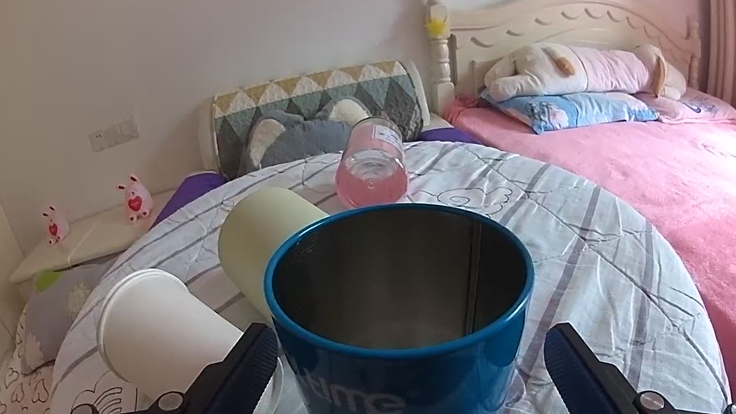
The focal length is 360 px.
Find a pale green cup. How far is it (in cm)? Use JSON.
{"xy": [269, 235], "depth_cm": 19.3}
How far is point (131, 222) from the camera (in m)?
0.996
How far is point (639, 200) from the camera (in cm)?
61.0
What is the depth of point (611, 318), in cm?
18.5
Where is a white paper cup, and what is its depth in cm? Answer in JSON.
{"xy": [168, 333], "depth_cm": 13.5}
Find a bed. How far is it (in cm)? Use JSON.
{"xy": [706, 194], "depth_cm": 59.9}
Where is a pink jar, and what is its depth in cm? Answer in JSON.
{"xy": [372, 165], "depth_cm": 31.7}
